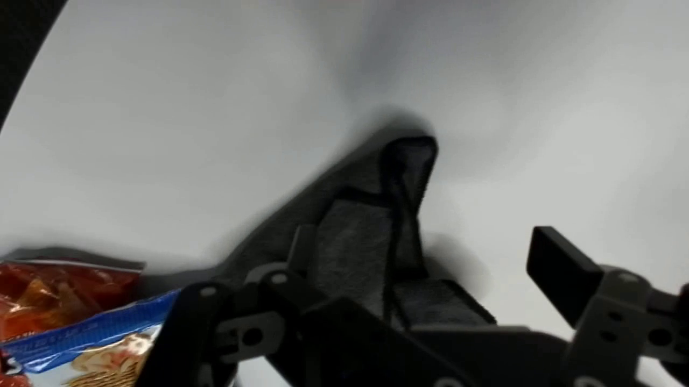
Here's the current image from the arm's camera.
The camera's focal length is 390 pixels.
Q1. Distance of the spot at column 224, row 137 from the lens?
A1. Roughly 25.8 centimetres from the viewpoint.

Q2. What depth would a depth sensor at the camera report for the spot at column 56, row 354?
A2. Close to 24.2 centimetres.

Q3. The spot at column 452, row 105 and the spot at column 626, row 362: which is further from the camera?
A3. Probably the spot at column 452, row 105.

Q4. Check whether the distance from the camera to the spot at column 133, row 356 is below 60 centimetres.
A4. yep

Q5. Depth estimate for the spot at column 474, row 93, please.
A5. It's roughly 23.9 centimetres from the lens.

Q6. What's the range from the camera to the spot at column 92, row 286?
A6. 28.0 centimetres from the camera.

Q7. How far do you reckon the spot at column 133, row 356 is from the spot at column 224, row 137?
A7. I get 15.5 centimetres.

